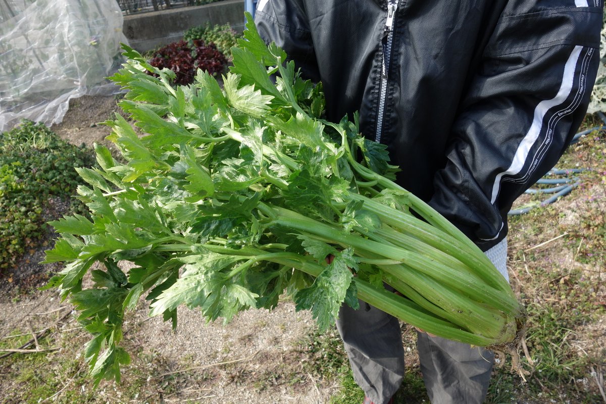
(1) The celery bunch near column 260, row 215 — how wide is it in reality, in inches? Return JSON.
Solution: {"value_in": 12.7}
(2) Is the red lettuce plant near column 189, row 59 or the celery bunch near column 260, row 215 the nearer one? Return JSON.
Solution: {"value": "celery bunch"}
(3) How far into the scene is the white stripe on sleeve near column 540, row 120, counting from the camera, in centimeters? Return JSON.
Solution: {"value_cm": 73.8}
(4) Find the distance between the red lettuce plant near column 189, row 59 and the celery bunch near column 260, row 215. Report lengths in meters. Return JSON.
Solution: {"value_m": 1.706}
